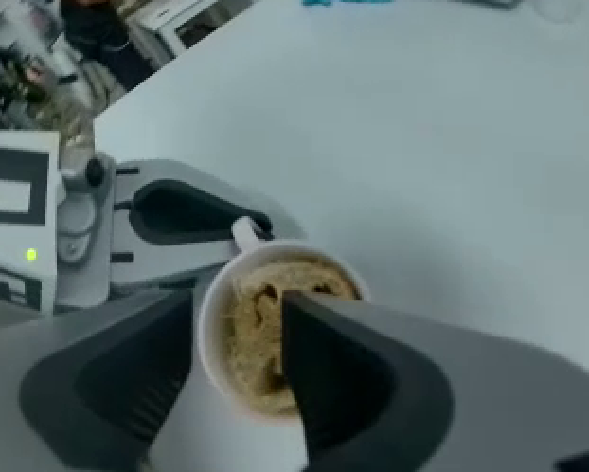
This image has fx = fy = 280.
[request] In this picture, how far from the camera is the spot at pixel <205, 54>? Reply in plain English.
[reply] Looks like 51.9 centimetres.
[request] what is distance of the spot at pixel <324, 336> to the camera
Reply in plain English.
[reply] Looks like 9.2 centimetres.
[request] Distance of the spot at pixel <472, 245> from camera < 30 centimetres? Yes or no?
[reply] yes
[request] how much behind the spot at pixel <449, 313> is the spot at pixel <446, 46>
Reply in plain English.
[reply] I'd say 10.5 centimetres.
[request] Is it the spot at pixel <491, 192> or the spot at pixel <29, 294> that's farther from the camera? Reply in plain English.
[reply] The spot at pixel <491, 192> is deeper.
[request] What's the length of the vector from the spot at pixel <472, 245> to the spot at pixel <324, 336>? Reply in plain English.
[reply] I'd say 18.1 centimetres.
